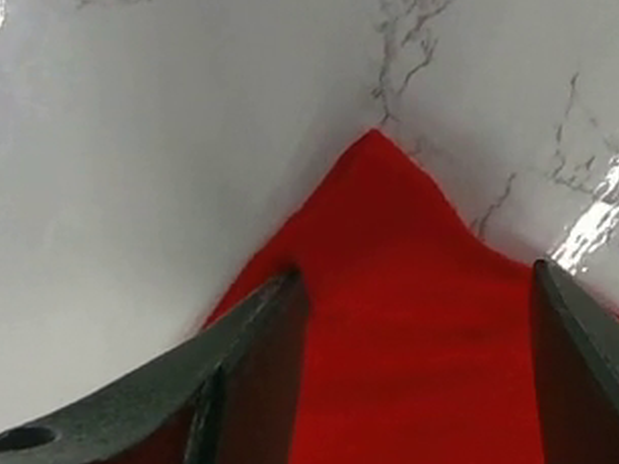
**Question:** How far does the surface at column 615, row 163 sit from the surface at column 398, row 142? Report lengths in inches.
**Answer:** Close to 1.8 in.

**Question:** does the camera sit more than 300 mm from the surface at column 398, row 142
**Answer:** no

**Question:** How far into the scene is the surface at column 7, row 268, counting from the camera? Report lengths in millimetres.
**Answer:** Around 146 mm.

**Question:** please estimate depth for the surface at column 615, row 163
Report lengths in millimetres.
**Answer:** The camera is 152 mm from the surface at column 615, row 163.

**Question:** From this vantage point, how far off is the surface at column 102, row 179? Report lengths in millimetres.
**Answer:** The camera is 140 mm from the surface at column 102, row 179.

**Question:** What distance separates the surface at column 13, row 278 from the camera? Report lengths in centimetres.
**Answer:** Roughly 14.7 cm.

